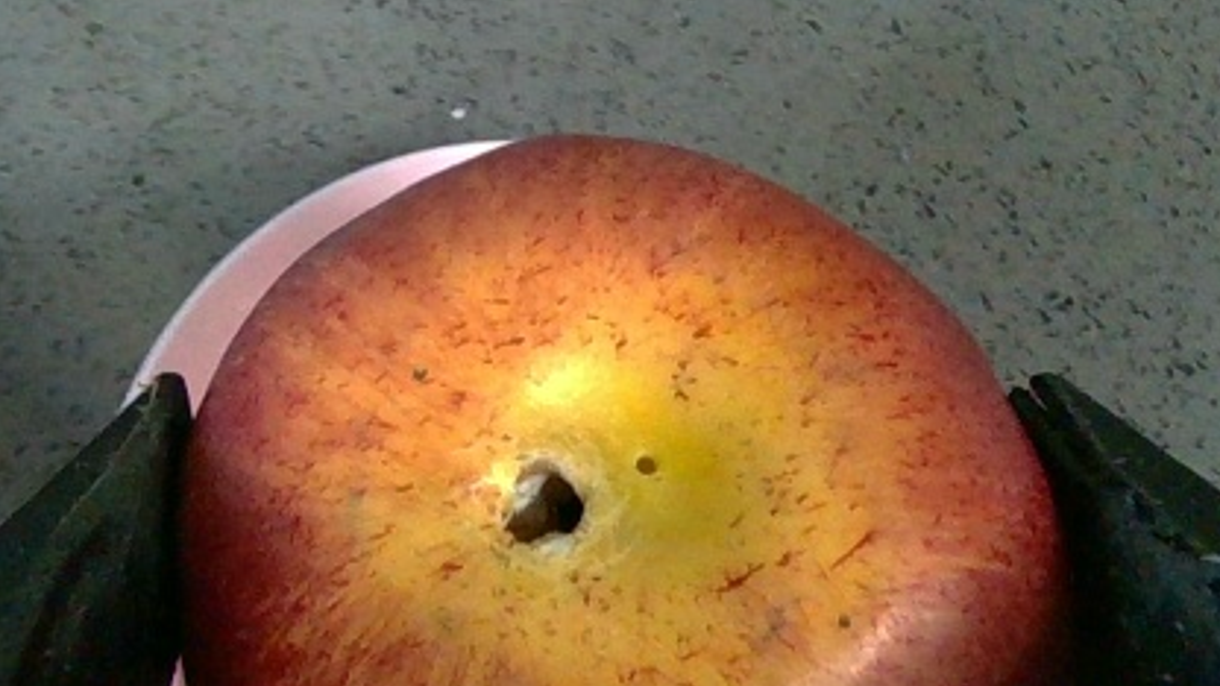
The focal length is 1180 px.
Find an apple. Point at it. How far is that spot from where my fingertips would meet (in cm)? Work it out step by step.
Where the fingertips would meet: at (591, 421), depth ≈ 10.2 cm
Apple: at (617, 526), depth ≈ 7.8 cm
Ahead = object depth - fingertip depth = 7.8 - 10.2 = -2.4 cm
Right of the fingertips ≈ 0.0 cm
Down from the fingertips ≈ 0.2 cm
Total distance = sqrt(ahead^2 + right^2 + down^2) = sqrt((-2.4)^2 + 0.0^2 + 0.2^2) = 2.4 cm
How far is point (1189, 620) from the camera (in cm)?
7.6
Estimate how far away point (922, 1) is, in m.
0.256
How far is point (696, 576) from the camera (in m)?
0.076
